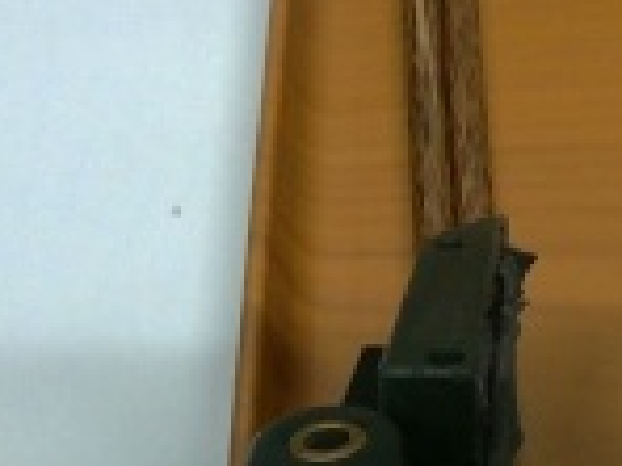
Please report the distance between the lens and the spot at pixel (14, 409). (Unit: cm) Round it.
15

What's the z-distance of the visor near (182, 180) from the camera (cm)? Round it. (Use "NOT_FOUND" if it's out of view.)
NOT_FOUND

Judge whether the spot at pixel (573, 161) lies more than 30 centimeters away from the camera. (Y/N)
N

